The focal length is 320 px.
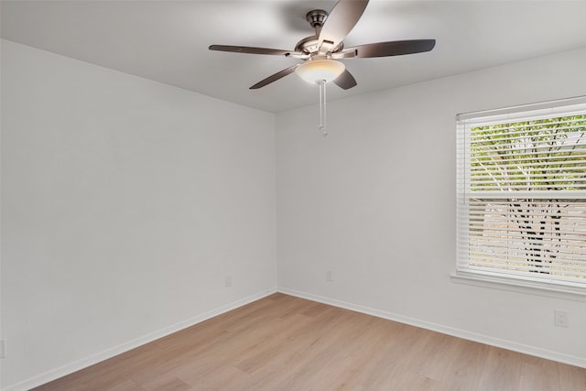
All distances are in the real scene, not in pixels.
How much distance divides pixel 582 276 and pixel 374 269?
5.38 ft

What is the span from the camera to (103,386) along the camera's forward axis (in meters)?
2.18

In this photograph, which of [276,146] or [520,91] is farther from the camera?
[276,146]

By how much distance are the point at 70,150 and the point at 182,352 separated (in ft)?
6.00

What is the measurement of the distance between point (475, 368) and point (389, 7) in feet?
8.32

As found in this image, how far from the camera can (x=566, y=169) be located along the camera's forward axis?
242 centimetres

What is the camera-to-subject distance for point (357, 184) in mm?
3451

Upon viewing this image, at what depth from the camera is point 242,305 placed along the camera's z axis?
3.68 m

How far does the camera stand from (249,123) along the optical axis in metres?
3.83

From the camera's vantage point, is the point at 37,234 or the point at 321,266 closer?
the point at 37,234

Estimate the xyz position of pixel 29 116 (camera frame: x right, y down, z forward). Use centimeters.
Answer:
(-182, -54, 218)

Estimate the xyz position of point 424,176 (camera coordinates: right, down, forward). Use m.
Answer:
(1.25, -0.18, 3.01)

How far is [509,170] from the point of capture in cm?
265

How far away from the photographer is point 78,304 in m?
2.39

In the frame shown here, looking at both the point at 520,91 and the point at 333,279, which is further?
the point at 333,279

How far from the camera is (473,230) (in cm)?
283

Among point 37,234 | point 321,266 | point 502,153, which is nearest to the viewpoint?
point 37,234

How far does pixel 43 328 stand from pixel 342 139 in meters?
3.10

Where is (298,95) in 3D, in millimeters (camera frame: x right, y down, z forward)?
(54, -1066, 3371)

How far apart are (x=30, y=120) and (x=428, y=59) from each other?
294cm

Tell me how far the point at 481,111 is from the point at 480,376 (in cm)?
209

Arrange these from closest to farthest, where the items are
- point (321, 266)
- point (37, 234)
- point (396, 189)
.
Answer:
point (37, 234), point (396, 189), point (321, 266)

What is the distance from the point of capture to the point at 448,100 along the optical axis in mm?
2867
